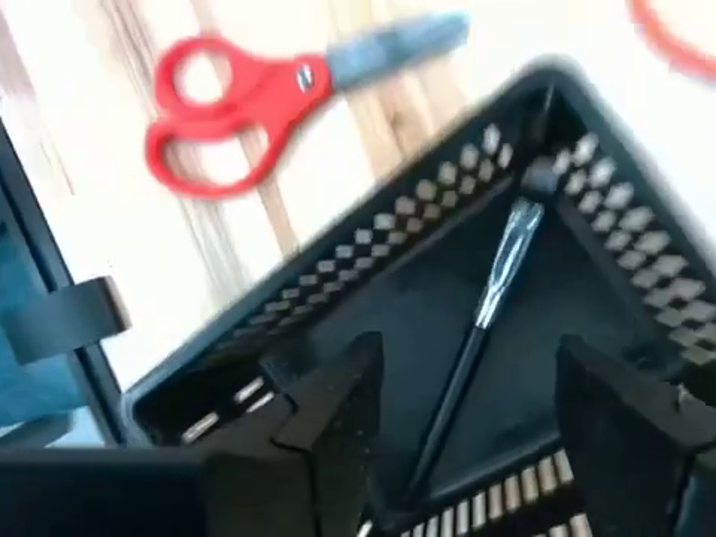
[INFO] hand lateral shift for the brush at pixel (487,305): 1.2 centimeters to the right
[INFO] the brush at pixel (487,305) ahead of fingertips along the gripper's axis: 5.4 centimeters
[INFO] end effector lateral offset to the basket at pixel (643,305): 6.1 centimeters to the right
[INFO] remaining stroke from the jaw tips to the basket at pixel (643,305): 4.4 centimeters
